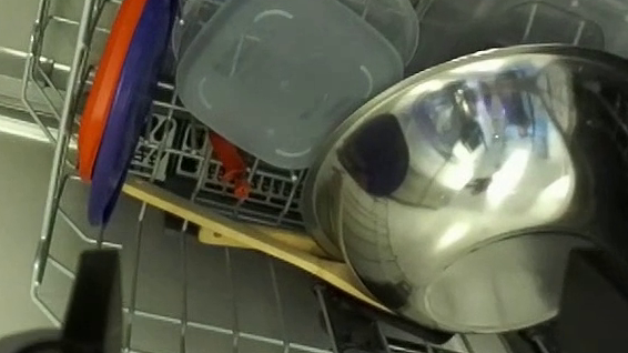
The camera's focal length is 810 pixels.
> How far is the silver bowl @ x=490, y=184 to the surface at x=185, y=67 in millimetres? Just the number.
244
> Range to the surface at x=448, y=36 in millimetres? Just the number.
611
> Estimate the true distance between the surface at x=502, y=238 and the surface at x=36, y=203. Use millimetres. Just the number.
566
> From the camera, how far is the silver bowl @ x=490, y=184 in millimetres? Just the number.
633
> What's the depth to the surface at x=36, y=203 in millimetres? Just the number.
952
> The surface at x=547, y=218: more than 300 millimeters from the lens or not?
Yes
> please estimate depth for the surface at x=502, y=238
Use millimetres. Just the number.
649
